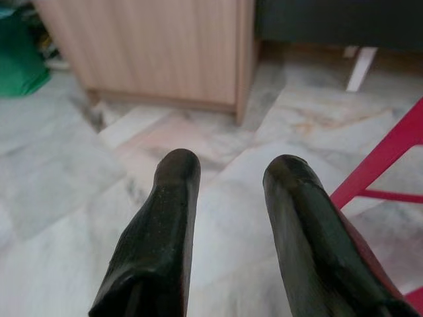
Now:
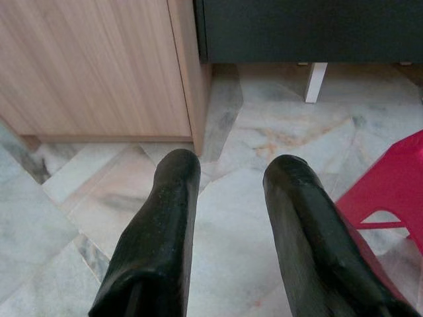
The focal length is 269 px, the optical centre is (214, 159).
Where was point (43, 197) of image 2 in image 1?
[99, 143]
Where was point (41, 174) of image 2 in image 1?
[98, 125]
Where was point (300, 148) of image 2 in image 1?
[336, 130]
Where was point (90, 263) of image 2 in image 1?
[135, 199]
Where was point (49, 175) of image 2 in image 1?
[105, 126]
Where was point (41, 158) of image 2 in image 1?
[99, 112]
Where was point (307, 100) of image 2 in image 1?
[348, 89]
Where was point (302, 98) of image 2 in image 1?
[343, 87]
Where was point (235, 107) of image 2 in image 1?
[277, 88]
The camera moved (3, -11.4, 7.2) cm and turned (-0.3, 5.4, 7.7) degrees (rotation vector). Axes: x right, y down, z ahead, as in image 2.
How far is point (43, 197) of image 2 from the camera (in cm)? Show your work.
Match in image 1: (99, 143)
Lens distortion: small
With the camera's turn undone = (99, 143) rotated by (0.3, -5.4, -7.7) degrees = (66, 159)
Disparity in y = 159 - 197 = -38 px
Pixels from centre = 159 - 159 = 0 px
Depth = (focal length * move down - pixels from centre * move ahead) / disparity = (269 * (-11.4) - 0 * 7.2) / (-38) = (-3066.6 - 0) / (-38) = -3066.6 / (-38) = 80.7 cm
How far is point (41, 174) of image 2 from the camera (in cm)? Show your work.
Match in image 1: (98, 125)
Lens distortion: small
With the camera's turn undone = (98, 125) rotated by (0.3, -5.4, -7.7) degrees = (63, 140)
Disparity in y = 140 - 174 = -34 px
Pixels from centre = 140 - 159 = -19 px
Depth = (focal length * move down - pixels from centre * move ahead) / disparity = (269 * (-11.4) - (-19) * 7.2) / (-34) = (-3066.6 - (-136.8)) / (-34) = -2929.8 / (-34) = 86.2 cm
